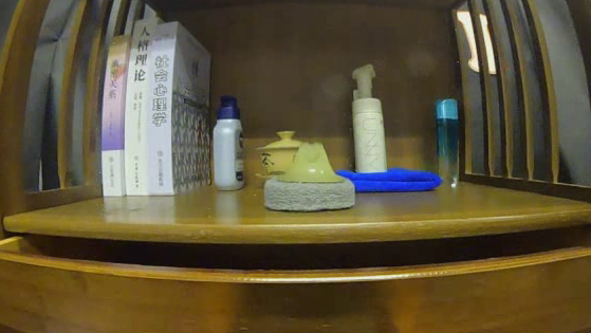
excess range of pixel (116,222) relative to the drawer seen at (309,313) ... 8.3 centimetres
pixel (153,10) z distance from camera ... 51.9 centimetres
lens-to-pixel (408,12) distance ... 55.8 centimetres
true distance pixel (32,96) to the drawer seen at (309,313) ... 34.1 centimetres
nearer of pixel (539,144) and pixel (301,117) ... Pixel (539,144)
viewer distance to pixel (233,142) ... 43.8 centimetres
